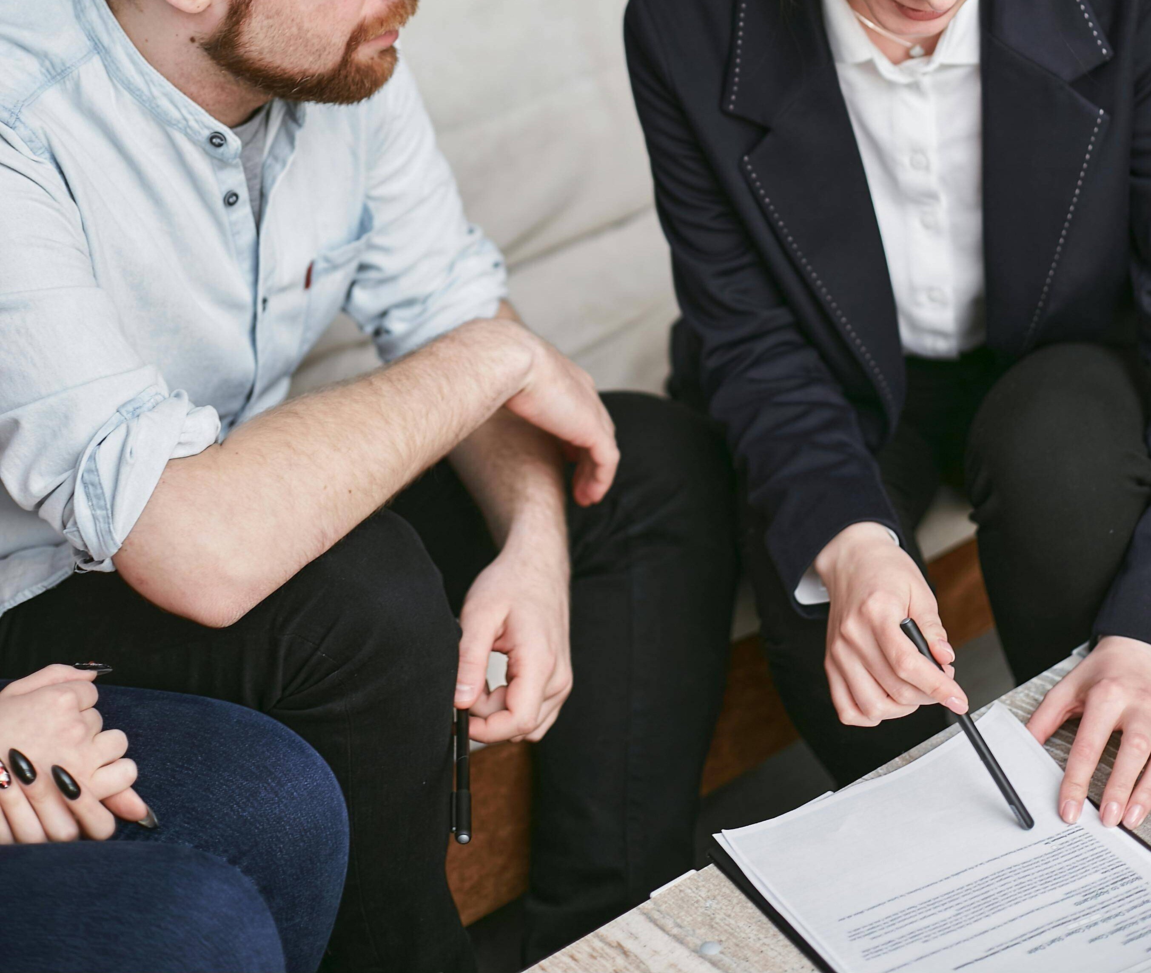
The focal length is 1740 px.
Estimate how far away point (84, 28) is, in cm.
105.7
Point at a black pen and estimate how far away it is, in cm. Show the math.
Position in the image: (975, 736)
Endpoints: (904, 619), (1030, 828)
Apparent span = √((1030 − 904)² + (828 − 619)²) = 244 px
Physical span ≈ 13.0 cm
Depth = focal length × physical span ÷ apparent span = 1740 × 13.0 ÷ 244 = 92.7 cm
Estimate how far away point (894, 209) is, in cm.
121.5
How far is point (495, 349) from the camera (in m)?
1.155
